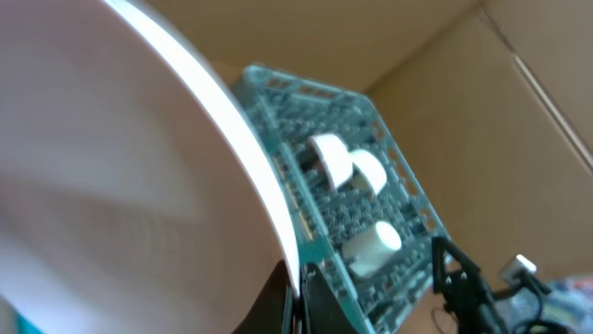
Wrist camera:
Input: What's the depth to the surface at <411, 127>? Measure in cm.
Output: about 103.9 cm
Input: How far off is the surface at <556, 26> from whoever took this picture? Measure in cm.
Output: about 78.4 cm
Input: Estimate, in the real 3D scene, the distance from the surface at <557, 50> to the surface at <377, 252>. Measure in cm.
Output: about 76.0 cm
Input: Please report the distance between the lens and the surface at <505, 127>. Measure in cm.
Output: about 86.5 cm
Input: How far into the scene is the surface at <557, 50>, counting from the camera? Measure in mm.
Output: about 785 mm
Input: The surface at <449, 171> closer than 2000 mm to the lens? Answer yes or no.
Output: yes
